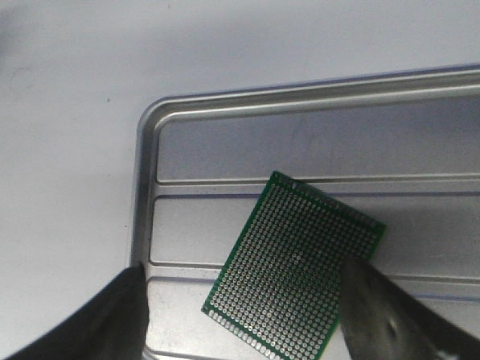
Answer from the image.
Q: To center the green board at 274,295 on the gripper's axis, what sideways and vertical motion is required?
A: right: 1.6 cm; down: 4.8 cm
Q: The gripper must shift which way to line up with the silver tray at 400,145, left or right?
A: right
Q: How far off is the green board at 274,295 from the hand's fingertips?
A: ~8.2 cm
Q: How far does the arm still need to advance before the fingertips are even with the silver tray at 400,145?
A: ~8.5 cm
